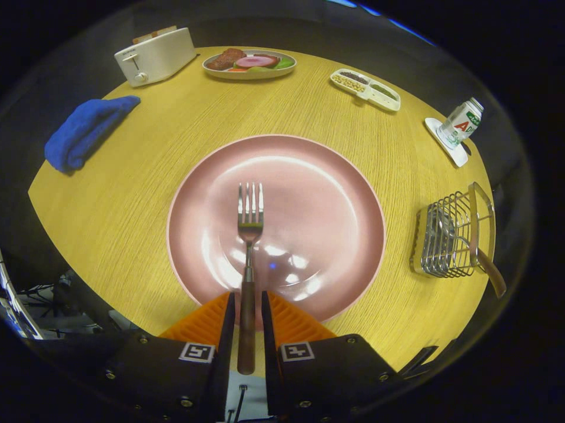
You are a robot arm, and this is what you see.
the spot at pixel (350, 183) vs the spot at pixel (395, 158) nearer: spot at pixel (350, 183)
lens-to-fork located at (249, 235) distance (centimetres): 17.3
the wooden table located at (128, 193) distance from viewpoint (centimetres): 17.9
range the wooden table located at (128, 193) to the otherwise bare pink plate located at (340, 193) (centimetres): 24.8
